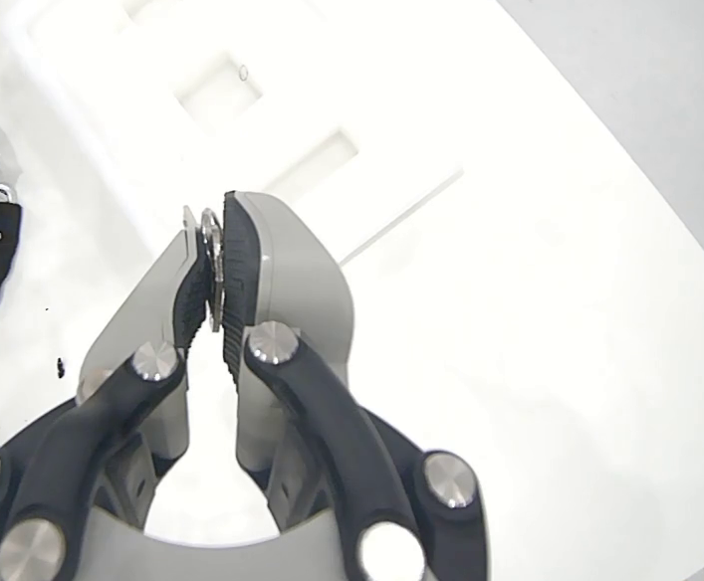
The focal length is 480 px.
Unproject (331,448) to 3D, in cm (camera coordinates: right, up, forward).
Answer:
(-0.4, -2.4, 7.5)

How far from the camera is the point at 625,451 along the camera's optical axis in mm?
350

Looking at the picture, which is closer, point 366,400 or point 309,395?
point 309,395

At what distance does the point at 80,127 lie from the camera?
11.45 inches

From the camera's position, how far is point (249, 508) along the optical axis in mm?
337

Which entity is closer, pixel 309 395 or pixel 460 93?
pixel 309 395

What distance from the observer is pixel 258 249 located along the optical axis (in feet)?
0.309

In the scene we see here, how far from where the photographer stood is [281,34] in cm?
31.1

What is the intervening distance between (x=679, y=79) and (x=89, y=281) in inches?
44.45

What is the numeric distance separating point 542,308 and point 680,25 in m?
0.987

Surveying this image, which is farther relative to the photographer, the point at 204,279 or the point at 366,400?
the point at 366,400

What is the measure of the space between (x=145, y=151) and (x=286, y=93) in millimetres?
106

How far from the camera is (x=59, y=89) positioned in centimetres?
29.0

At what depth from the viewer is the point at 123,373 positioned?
7.8cm

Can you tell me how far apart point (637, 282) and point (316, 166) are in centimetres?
22.3

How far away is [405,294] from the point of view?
0.342m

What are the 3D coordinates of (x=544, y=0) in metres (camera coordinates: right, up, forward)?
(0.385, 0.575, 0.972)
